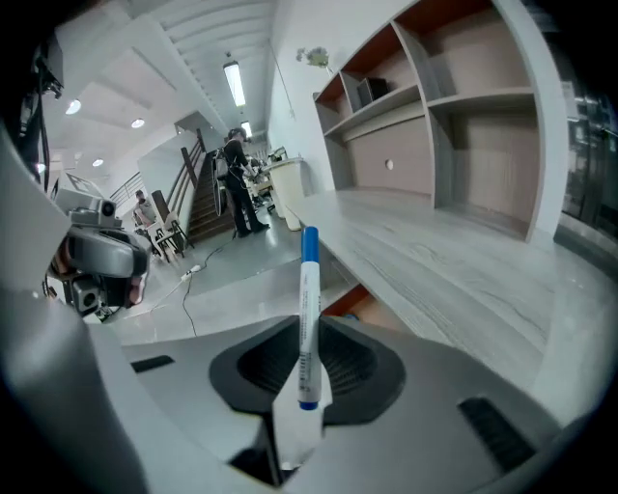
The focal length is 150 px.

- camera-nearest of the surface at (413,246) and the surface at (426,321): the surface at (426,321)
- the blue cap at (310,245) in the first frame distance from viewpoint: 0.120 metres
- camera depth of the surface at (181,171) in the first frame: 2.210 metres
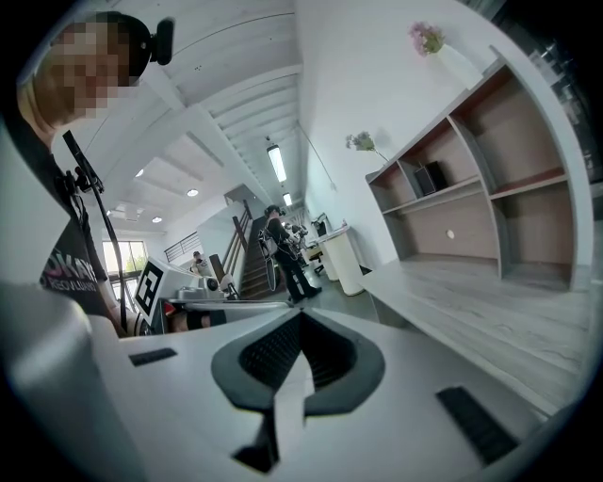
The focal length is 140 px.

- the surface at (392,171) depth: 0.560 metres
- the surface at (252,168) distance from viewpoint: 2.107 metres
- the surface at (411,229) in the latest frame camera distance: 0.621 metres
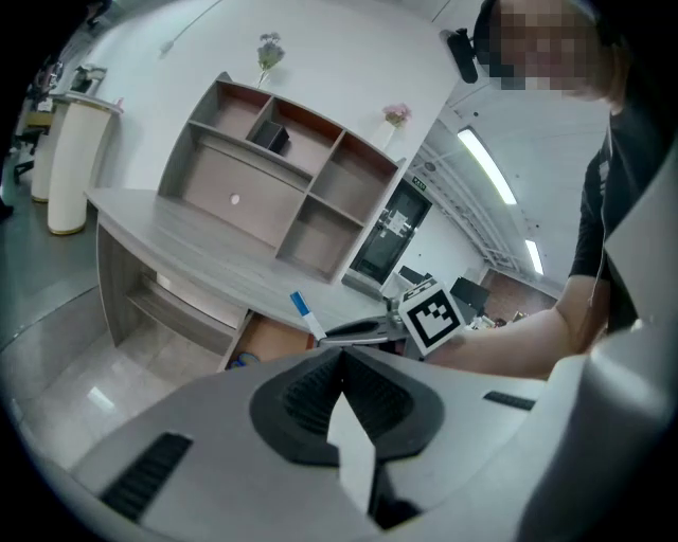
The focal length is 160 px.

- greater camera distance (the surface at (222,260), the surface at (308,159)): the surface at (308,159)
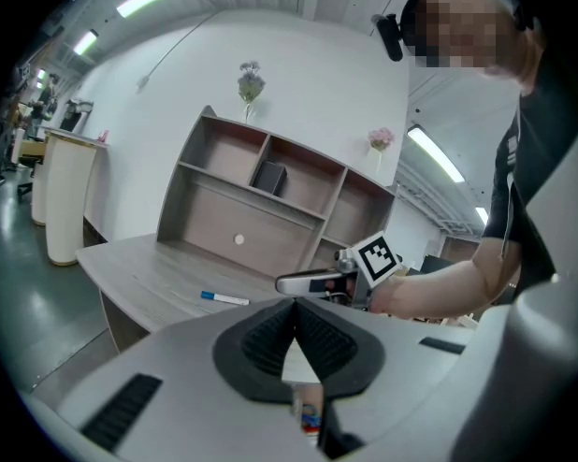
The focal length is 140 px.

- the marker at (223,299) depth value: 0.297 metres
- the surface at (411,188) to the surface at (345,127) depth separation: 1.842 metres
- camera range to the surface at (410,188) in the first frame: 0.405 metres
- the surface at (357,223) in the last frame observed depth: 0.509 metres
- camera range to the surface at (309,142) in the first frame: 1.064 metres
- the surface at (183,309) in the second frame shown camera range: 0.099 metres
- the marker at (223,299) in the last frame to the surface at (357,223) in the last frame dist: 0.505 metres
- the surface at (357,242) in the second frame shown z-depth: 1.502 metres
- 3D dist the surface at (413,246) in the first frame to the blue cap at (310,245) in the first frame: 0.156 metres
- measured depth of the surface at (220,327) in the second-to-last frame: 0.499 metres
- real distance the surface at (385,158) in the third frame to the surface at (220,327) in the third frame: 0.809 metres
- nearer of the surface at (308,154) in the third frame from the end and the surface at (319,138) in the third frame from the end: the surface at (319,138) in the third frame from the end
